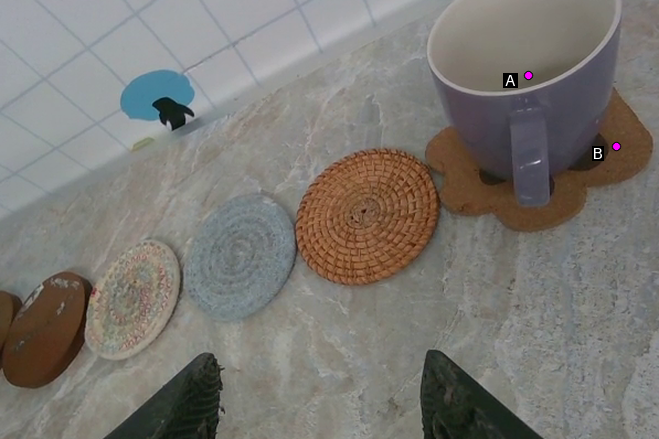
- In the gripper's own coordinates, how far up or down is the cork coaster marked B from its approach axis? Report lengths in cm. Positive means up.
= 0.2
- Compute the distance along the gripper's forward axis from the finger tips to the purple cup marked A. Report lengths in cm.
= 22.2
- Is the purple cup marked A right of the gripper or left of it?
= right
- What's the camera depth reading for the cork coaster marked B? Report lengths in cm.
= 24.6
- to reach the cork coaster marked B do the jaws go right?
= yes
